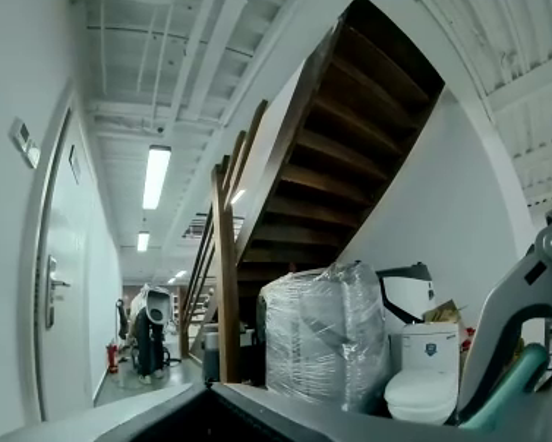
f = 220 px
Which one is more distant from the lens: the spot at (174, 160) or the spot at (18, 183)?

spot at (174, 160)

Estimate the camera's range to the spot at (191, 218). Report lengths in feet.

12.4

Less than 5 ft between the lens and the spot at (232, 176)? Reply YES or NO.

NO

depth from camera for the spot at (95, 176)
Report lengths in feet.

7.6

